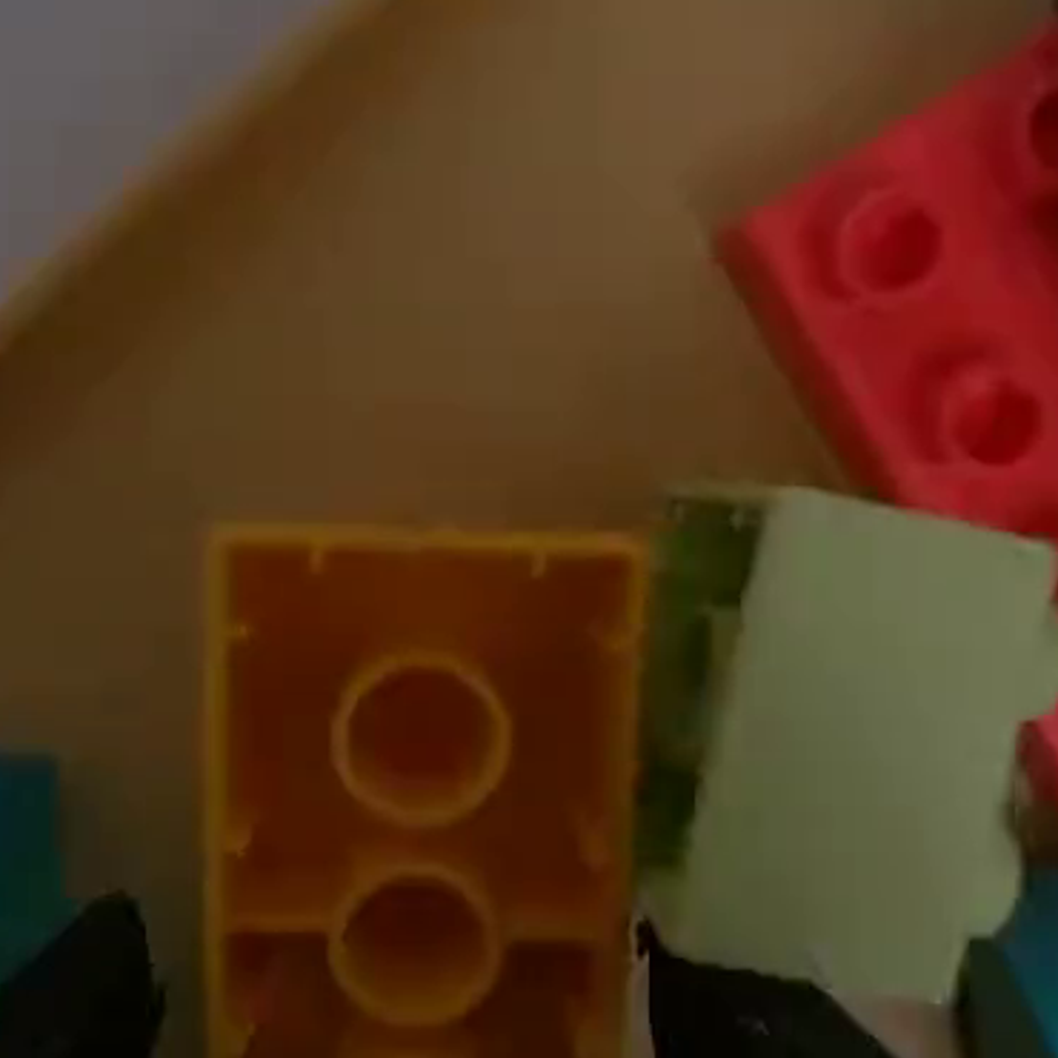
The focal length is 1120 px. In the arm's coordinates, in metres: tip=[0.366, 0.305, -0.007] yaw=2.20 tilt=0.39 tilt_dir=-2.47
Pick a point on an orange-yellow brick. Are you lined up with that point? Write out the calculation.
Orange-yellow brick: pixel (424, 833)
Spot straight below the gripper: (404, 948)
Gap right in the image ≈ 0.002 m
Gap up in the image ≈ 0.015 m
Image right, in the arm's axes = (cos(yaw), sin(yaw)) = (cos(2.20), sin(2.20)) = (-0.589, 0.808)
Image up, in the arm's axes = (-sin(yaw), cos(yaw)) = (-0.808, -0.589)
Move = gap right × image right + gap up × image up = 0.002 × (-0.589, 0.808) + 0.015 × (-0.808, -0.589) = (-0.013, -0.007) m
Target = tip + move = (0.366, 0.305) + (-0.013, -0.007) = (0.353, 0.298) m
Distance to move = √((-0.013)² + (-0.007)²) = 0.015 m
Lined up (within 0.02 m)? 0.015 < 0.02, so yes
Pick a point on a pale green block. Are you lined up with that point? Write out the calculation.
Pale green block: pixel (862, 736)
Spot straight below the gripper: (404, 948)
Gap right in the image ≈ 0.031 m
Gap up in the image ≈ 0.023 m
Image right, in the arm's axes = (cos(yaw), sin(yaw)) = (cos(2.20), sin(2.20)) = (-0.589, 0.808)
Image up, in the arm's axes = (-sin(yaw), cos(yaw)) = (-0.808, -0.589)
Move = gap right × image right + gap up × image up = 0.031 × (-0.589, 0.808) + 0.023 × (-0.808, -0.589) = (-0.037, 0.012) m
Target = tip + move = (0.366, 0.305) + (-0.037, 0.012) = (0.329, 0.317) m
Distance to move = √((-0.037)² + 0.012²) = 0.039 m
Lined up (within 0.02 m)? 0.039 ≥ 0.02, so no
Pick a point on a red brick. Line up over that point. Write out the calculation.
Red brick: pixel (990, 404)
Spot straight below the gripper: (404, 948)
Gap right in the image ≈ 0.049 m
Gap up in the image ≈ 0.046 m
Image right, in the arm's axes = (cos(yaw), sin(yaw)) = (cos(2.20), sin(2.20)) = (-0.589, 0.808)
Image up, in the arm's axes = (-sin(yaw), cos(yaw)) = (-0.808, -0.589)
Move = gap right × image right + gap up × image up = 0.049 × (-0.589, 0.808) + 0.046 × (-0.808, -0.589) = (-0.066, 0.012) m
Target = tip + move = (0.366, 0.305) + (-0.066, 0.012) = (0.300, 0.317) m
Distance to move = √((-0.066)² + 0.012²) = 0.067 m
Lined up before moving (within 0.02 m)? 0.067 ≥ 0.02, so no
